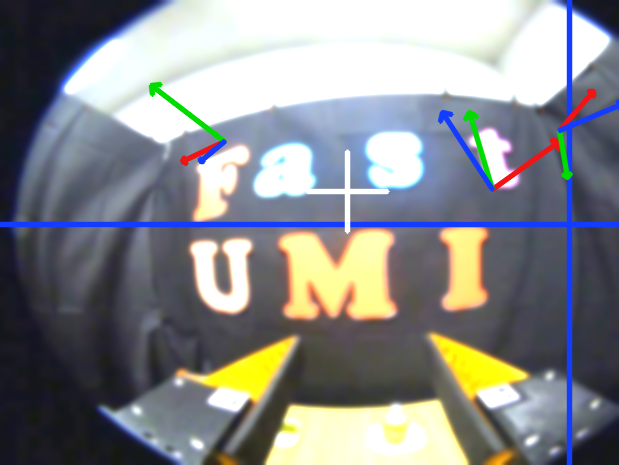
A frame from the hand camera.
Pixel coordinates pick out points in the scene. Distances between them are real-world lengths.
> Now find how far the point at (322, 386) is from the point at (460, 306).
About 22.9 inches.
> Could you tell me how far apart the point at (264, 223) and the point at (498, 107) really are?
I'd say 45.9 inches.
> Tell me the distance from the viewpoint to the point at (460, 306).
The point at (460, 306) sits about 24.5 inches away.
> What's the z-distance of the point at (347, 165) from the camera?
It's roughly 31.3 inches from the lens.
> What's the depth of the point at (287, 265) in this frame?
30.7 inches or so.
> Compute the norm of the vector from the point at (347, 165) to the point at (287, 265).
Estimated: 17.1 inches.
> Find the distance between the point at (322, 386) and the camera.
Depth: 27.3 inches.
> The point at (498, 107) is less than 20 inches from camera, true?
no
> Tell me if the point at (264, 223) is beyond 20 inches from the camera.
yes
